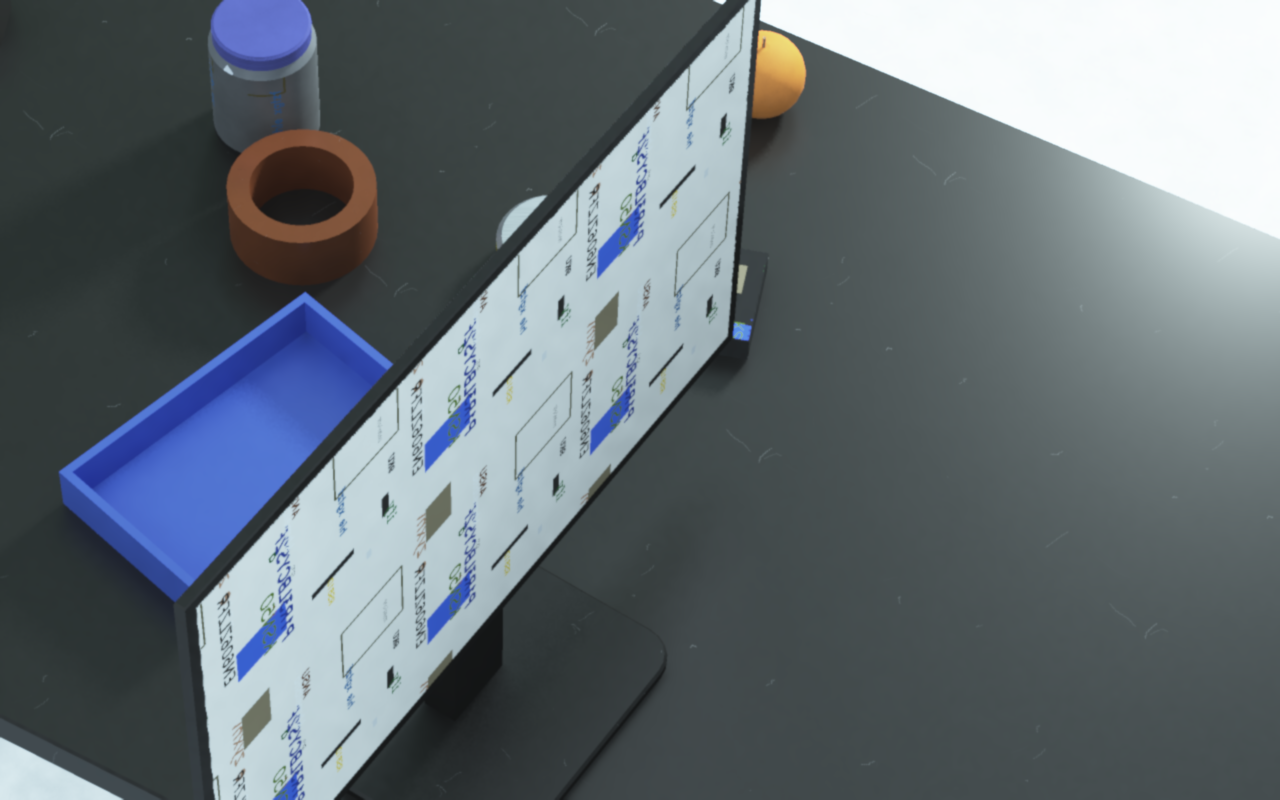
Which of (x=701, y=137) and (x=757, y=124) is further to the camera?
(x=757, y=124)

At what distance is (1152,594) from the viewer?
2.714m

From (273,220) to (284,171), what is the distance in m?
0.073

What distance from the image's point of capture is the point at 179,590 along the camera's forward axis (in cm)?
266.4

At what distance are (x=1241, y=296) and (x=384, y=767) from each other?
744 millimetres

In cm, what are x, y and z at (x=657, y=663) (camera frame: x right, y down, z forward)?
(1.2, 17.8, 265.3)

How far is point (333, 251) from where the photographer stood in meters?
2.835

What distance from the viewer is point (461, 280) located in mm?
2864

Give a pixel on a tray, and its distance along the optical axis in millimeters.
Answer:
(221, 443), 2762 millimeters

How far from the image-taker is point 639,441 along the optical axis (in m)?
2.643

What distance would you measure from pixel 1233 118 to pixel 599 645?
5.417 ft

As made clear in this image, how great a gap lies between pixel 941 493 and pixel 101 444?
1.924ft

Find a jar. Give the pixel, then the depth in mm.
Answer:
(262, 70), 2844 mm

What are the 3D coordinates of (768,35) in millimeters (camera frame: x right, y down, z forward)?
(96, -273, 2942)

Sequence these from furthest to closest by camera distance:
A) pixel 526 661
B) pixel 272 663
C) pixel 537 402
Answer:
pixel 526 661
pixel 537 402
pixel 272 663

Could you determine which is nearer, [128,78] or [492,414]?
[492,414]

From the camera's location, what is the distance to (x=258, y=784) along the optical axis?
2.337 meters

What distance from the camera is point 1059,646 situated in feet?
8.809

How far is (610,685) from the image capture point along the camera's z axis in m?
2.641
